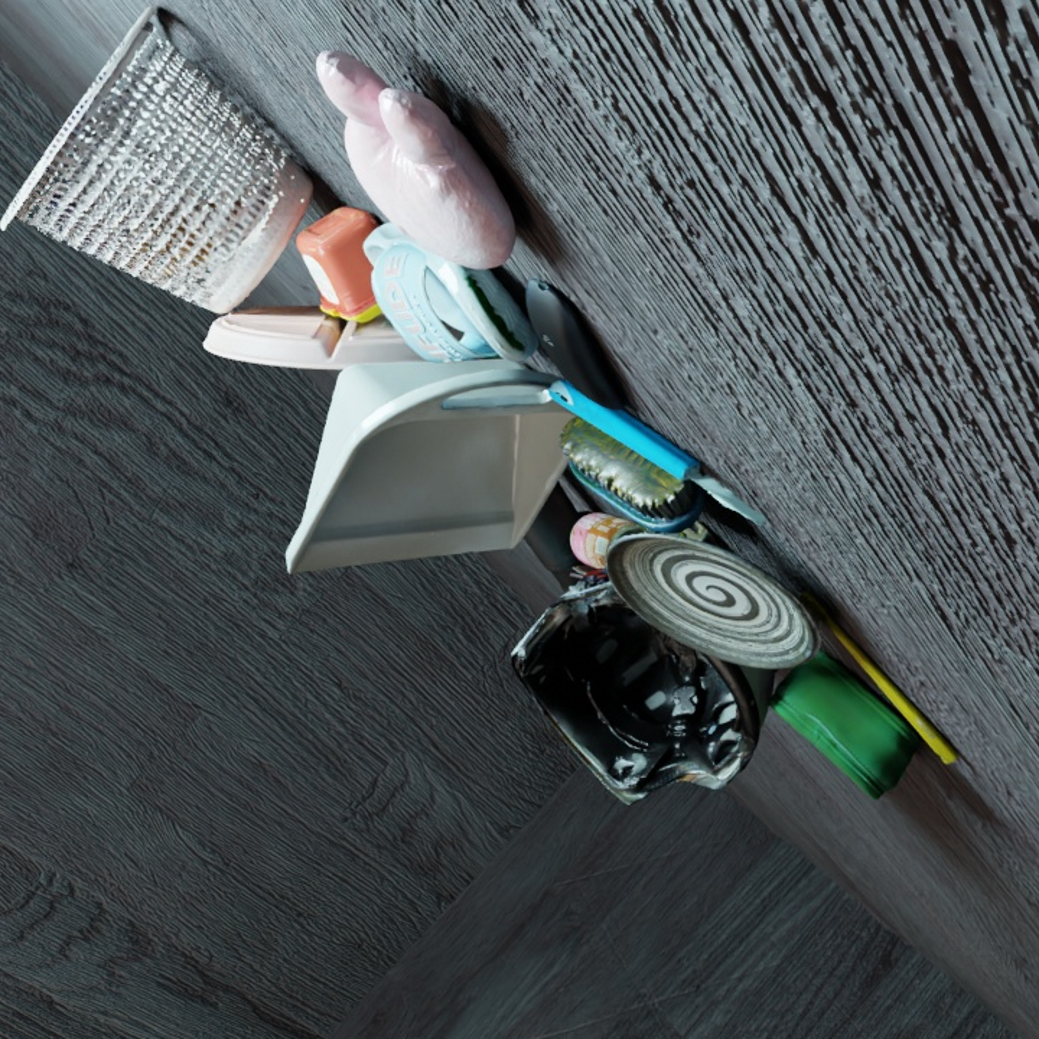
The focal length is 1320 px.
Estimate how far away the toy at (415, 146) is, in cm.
76.8
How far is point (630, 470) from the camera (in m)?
0.99
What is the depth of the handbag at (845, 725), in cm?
115.2
